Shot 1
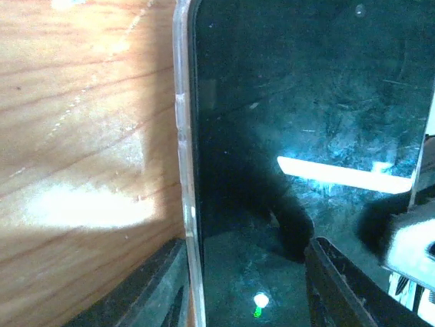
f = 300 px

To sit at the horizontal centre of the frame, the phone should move left.
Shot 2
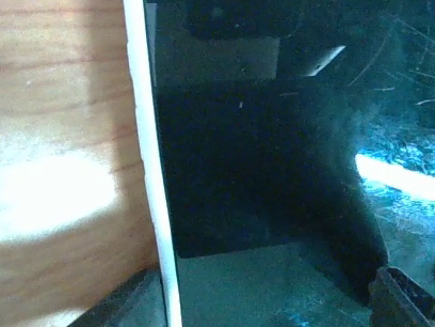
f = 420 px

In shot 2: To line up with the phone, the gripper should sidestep right.
